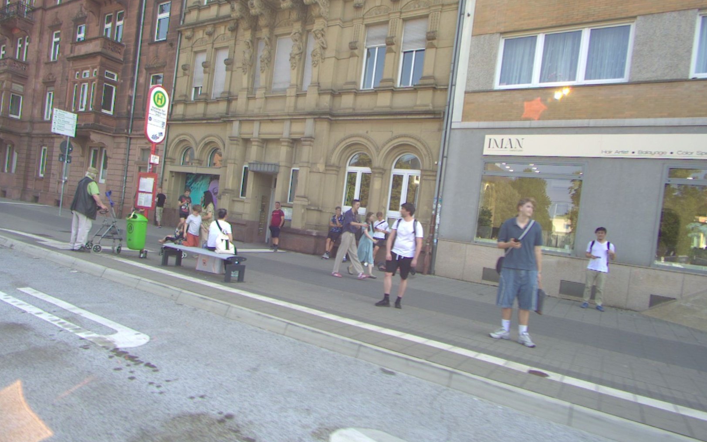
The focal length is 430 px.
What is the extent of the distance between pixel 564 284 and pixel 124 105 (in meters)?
21.2

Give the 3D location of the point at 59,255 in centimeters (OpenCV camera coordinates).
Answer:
(-556, 63, 789)

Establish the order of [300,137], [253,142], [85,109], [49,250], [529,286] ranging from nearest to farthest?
1. [529,286]
2. [49,250]
3. [300,137]
4. [253,142]
5. [85,109]

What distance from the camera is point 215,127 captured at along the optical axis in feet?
60.6

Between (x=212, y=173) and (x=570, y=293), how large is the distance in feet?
46.5

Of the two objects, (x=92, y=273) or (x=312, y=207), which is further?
(x=312, y=207)

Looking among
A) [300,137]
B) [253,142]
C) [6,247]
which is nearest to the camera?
[6,247]

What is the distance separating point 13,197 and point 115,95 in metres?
12.4

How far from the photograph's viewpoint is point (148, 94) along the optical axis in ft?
28.9

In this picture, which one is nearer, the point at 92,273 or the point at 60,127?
the point at 92,273

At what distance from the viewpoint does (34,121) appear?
88.5 feet

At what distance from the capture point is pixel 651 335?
789 cm

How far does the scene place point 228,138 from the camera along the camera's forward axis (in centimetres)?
1761

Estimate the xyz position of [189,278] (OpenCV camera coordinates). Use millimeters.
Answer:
(-2844, 953, 7317)

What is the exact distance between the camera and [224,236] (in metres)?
7.90

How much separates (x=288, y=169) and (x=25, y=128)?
2215 cm

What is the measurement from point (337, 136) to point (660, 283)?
10119 mm

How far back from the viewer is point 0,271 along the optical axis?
670cm

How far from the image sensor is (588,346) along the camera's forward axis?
636 centimetres

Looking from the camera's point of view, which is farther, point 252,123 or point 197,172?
point 197,172

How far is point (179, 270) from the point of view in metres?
8.06

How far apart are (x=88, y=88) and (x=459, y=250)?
66.1ft

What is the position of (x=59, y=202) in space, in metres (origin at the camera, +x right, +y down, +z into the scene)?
(-17.56, -1.07, 25.02)
